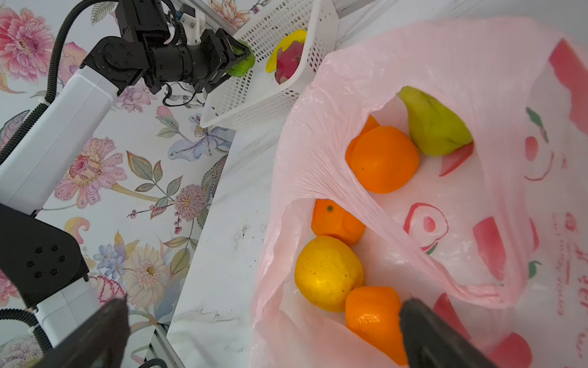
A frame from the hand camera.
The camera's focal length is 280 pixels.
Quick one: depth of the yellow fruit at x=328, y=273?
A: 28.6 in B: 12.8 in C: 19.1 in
B: 12.8 in
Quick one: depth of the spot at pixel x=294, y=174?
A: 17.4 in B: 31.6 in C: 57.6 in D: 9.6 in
D: 9.6 in
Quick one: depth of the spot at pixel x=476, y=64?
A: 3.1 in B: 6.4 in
B: 6.4 in
